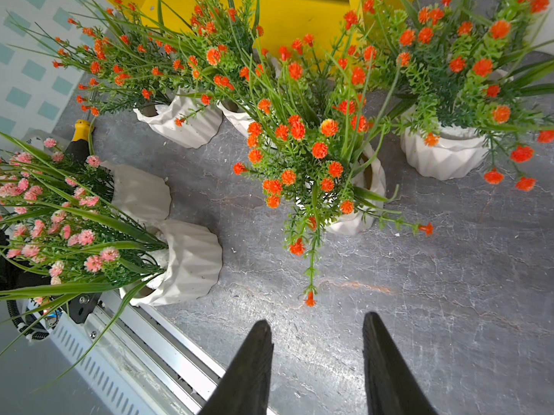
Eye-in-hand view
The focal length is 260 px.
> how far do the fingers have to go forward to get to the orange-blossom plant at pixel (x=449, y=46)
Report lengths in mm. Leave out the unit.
123
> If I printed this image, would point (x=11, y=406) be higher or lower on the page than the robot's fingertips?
lower
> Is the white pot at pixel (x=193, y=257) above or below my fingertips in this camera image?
above
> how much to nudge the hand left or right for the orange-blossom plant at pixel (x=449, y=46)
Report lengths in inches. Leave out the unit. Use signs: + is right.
+3.4
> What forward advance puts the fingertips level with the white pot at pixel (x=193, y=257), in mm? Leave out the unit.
166
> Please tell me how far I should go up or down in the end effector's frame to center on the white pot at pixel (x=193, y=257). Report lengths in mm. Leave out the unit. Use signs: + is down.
+102
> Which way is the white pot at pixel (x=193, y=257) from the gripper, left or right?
left
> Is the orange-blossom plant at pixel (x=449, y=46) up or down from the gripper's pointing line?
up
